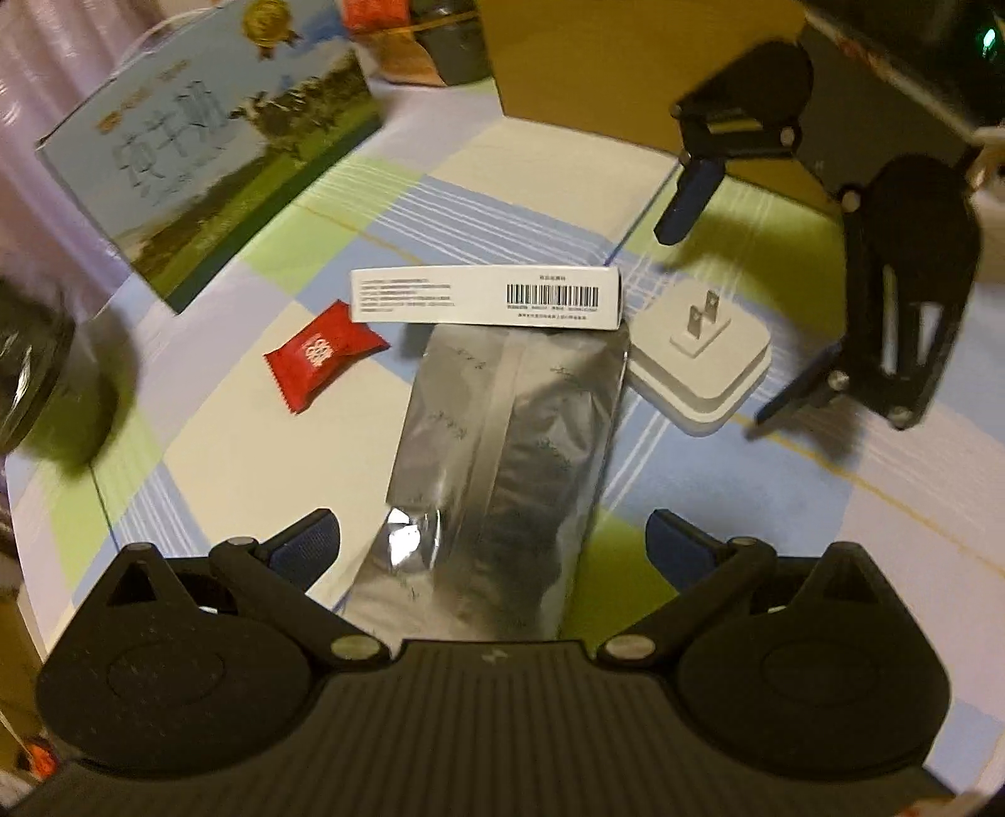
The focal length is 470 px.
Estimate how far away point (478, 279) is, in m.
0.190
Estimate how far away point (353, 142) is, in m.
0.389
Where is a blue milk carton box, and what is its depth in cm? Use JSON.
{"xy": [208, 138], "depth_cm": 27.0}
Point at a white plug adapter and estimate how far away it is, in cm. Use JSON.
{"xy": [701, 364], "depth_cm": 19.1}
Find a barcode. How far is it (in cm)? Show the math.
Location: (553, 295)
Opposite edges: (507, 293), (598, 297)
Size in the image = sqrt((598 - 507)**2 + (297 - 293)**2) = 91 px
Actual size ~ 3.7 cm
Distance = focal length * actual size / size in the image = 470 * 3.7 / 91 = 19.1 cm
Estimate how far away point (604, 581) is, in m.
0.180
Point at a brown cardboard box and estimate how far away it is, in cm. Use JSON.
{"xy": [597, 63], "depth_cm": 26.9}
